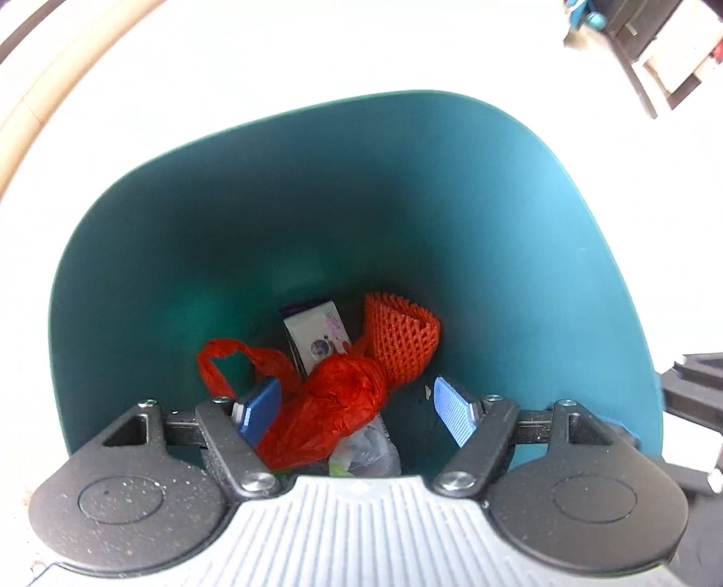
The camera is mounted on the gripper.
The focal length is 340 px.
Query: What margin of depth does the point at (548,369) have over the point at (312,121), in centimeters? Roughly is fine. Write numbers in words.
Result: Five centimetres
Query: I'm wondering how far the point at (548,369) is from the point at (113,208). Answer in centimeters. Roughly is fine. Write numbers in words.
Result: Twenty-four centimetres
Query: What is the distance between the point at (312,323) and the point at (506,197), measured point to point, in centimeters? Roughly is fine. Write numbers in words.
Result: Twenty-two centimetres
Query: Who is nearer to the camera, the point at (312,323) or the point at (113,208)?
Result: The point at (113,208)
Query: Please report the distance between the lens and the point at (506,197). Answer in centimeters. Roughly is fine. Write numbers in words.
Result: Seventeen centimetres
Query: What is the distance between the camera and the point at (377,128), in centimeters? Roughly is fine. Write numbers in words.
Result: Fifteen centimetres
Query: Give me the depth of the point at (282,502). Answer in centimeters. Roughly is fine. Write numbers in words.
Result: Five centimetres
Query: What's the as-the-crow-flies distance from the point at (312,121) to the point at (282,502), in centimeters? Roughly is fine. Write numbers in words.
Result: Fourteen centimetres
